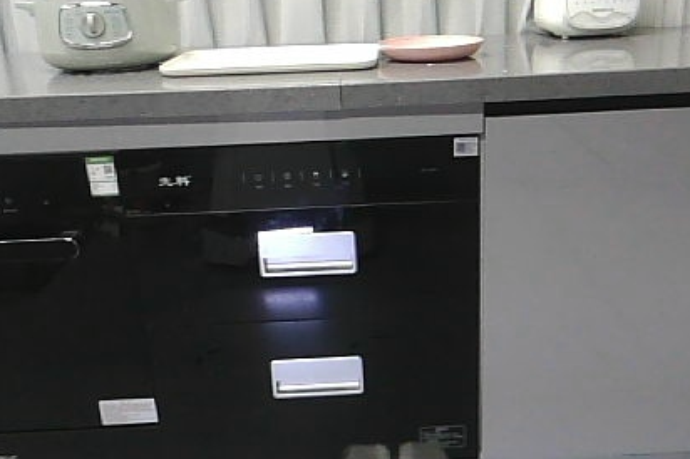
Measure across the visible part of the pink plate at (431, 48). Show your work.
Real size ≈ 17.8 cm
Edge pixels: (381, 48), (479, 48)
Size in pixels = 479 - 381 = 98 px
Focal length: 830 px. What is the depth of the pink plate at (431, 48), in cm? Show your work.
Distance = focal length · real size / size in pixels = 830 · 17.8 / 98 = 150.8 cm
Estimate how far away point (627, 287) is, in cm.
145.2
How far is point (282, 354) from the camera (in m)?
1.48
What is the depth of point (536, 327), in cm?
147.8
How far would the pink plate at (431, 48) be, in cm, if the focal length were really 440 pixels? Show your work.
Distance = focal length · real size / size in pixels = 440 · 17.8 / 98 = 79.9 cm
